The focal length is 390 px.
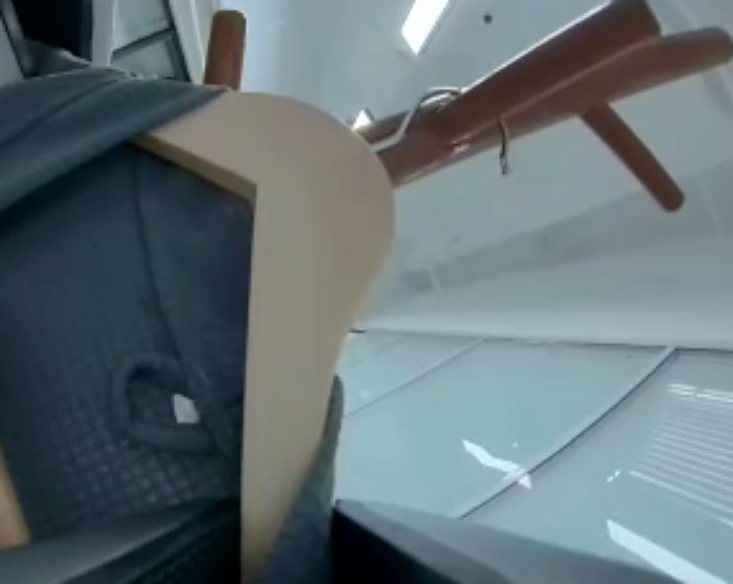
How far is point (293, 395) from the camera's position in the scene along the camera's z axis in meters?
0.10

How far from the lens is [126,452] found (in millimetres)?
89

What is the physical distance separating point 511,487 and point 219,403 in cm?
88.2

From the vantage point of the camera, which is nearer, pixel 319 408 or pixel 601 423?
pixel 319 408

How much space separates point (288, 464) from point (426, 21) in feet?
6.61

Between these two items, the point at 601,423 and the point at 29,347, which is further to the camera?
the point at 601,423

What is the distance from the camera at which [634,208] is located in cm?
153.3

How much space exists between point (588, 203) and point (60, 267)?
2.01 metres

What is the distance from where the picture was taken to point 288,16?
2270mm

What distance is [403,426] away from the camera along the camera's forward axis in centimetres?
134.4

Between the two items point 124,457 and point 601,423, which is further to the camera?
point 601,423

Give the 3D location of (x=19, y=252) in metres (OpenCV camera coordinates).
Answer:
(-0.118, -0.016, 0.100)

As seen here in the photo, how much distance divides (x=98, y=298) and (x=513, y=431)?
1.08 m

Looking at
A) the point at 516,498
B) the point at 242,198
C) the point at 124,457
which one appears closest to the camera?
the point at 124,457

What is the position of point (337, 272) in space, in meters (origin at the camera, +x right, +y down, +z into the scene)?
(-0.009, -0.006, 0.116)

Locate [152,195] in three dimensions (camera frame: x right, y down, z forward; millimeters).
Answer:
(-72, -34, 119)

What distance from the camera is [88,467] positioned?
85 mm

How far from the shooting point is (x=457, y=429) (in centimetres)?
115.5

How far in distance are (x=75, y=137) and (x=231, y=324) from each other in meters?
0.09

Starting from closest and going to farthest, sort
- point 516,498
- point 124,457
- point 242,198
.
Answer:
point 124,457
point 242,198
point 516,498

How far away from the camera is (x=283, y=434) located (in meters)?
0.10

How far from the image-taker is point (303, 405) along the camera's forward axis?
10.1 centimetres

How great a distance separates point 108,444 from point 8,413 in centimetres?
3.7
